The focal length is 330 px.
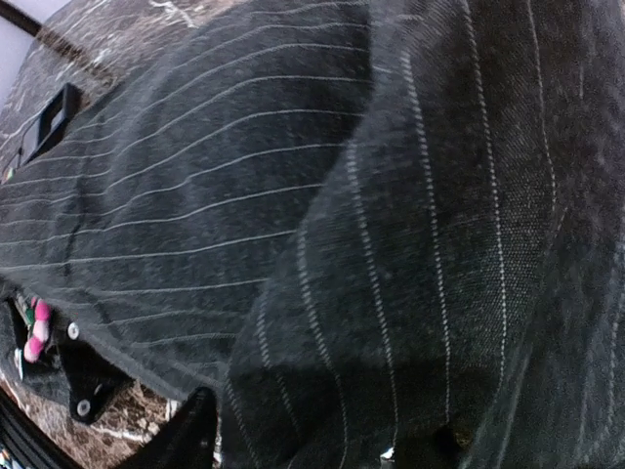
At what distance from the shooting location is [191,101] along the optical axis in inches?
4.31

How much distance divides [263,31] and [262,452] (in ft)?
0.427

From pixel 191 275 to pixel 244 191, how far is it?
3.1 centimetres

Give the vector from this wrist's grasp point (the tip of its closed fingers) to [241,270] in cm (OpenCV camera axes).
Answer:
(-1.9, -4.2, 0.3)

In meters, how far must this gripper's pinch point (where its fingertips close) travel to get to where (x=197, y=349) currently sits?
0.038

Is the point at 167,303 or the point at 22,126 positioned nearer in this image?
the point at 167,303

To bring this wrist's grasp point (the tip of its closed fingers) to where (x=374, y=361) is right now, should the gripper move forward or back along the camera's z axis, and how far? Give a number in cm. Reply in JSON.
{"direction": "back", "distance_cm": 2.6}

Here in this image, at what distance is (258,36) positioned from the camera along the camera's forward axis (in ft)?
0.342

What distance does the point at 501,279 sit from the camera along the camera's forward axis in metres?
0.064

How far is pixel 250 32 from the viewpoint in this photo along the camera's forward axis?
0.106 m

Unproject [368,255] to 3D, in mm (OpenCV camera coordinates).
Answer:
(14, 4, 70)

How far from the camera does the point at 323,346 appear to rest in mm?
70

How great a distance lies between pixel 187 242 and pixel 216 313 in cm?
2.4

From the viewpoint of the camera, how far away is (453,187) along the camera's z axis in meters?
0.066

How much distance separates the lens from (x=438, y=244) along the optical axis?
0.218 feet

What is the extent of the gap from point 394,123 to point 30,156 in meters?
0.468

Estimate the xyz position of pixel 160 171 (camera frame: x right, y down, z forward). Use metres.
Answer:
(-0.051, -0.023, 0.112)

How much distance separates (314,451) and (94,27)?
0.556 metres

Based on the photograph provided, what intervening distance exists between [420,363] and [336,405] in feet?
0.070

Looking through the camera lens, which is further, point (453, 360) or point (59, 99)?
point (59, 99)

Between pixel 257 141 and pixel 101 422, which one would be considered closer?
pixel 257 141

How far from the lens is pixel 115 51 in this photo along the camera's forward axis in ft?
1.032

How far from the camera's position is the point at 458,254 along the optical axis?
6.5cm

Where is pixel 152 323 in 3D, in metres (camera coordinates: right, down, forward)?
(-0.052, 0.031, 0.105)

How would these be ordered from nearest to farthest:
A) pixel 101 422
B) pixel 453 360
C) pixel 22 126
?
pixel 453 360, pixel 101 422, pixel 22 126

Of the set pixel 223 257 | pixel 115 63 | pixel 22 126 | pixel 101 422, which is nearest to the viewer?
pixel 223 257

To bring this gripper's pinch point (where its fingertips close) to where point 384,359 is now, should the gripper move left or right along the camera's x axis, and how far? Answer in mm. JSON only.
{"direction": "right", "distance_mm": 17}
